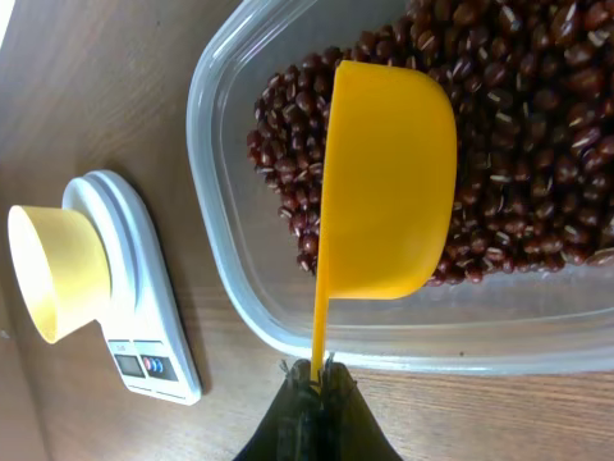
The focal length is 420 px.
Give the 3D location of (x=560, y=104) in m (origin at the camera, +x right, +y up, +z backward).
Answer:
(0.068, 0.034, -0.107)

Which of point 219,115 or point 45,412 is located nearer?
point 219,115

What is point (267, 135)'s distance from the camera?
16.7cm

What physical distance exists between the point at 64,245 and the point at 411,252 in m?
0.315

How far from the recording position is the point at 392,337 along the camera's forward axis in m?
0.120

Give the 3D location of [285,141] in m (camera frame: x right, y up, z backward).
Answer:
(-0.008, 0.035, -0.164)

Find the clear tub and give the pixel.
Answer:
[216, 192]

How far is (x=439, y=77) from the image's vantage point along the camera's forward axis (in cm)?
12.4

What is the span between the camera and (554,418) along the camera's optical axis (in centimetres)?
15.8

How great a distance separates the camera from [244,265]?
0.165m

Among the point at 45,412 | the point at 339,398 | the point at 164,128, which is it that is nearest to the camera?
the point at 339,398

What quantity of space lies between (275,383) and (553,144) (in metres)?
0.236

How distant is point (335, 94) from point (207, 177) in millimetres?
81

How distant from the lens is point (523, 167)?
11.6 centimetres

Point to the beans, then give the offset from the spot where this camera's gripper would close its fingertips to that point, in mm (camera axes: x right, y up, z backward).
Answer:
(559,153), offset (67, 56, -18)

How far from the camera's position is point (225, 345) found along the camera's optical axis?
32.3 cm

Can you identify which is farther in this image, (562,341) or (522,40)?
(522,40)

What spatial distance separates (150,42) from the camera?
320 mm

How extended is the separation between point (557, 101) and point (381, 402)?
0.567ft

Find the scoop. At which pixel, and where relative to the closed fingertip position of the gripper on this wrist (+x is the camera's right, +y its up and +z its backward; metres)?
(386,179), offset (0.015, 0.046, -0.001)
